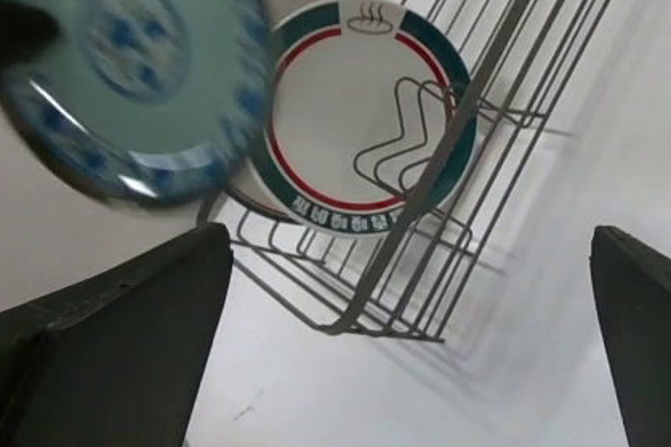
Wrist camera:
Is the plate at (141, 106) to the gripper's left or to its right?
left
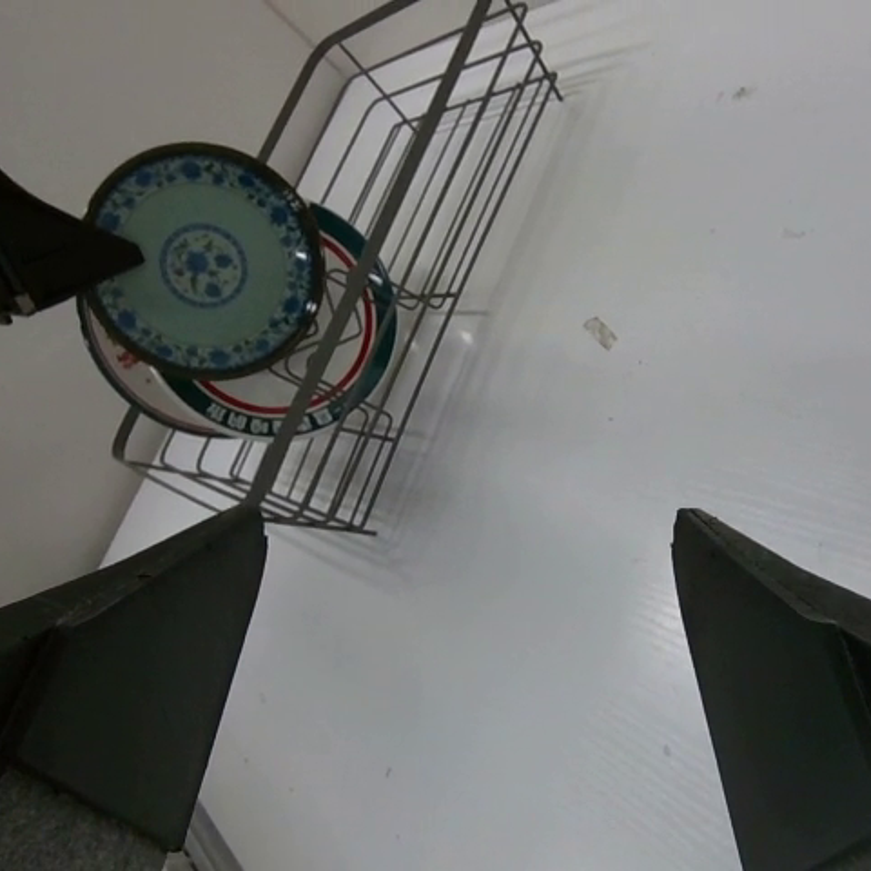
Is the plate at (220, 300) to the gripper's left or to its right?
left
